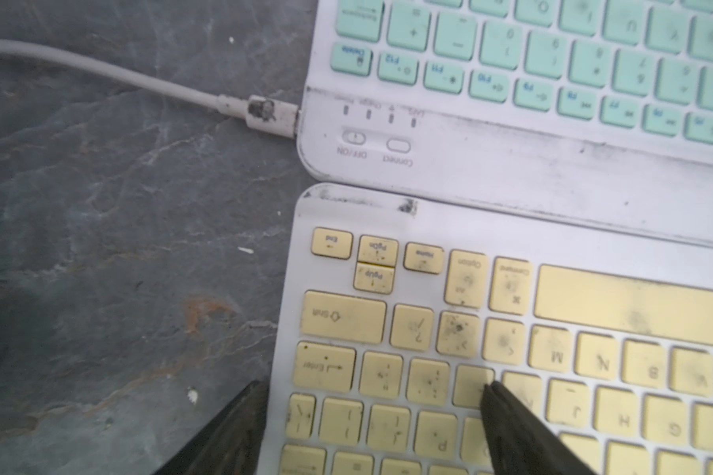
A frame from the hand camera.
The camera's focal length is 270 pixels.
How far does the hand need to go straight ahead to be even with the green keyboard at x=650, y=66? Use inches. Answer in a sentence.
Moving straight along its axis, the tool tip reaches the level of the green keyboard at x=650, y=66 after 2.0 in.
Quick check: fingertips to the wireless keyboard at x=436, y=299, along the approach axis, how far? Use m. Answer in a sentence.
Measured along the approach axis, the fingertips are short of the wireless keyboard at x=436, y=299 by 0.013 m.
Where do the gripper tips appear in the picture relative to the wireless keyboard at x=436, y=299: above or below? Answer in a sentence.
The gripper tips appear below the wireless keyboard at x=436, y=299 in the picture.
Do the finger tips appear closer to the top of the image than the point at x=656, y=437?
Yes.
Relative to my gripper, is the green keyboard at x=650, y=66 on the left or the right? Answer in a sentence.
Aligning the TCP with the green keyboard at x=650, y=66 requires a shift to the right.
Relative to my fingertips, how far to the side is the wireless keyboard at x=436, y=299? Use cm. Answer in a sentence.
Compared with the fingertips, the wireless keyboard at x=436, y=299 sits off to the side by 2.1 cm to the right.
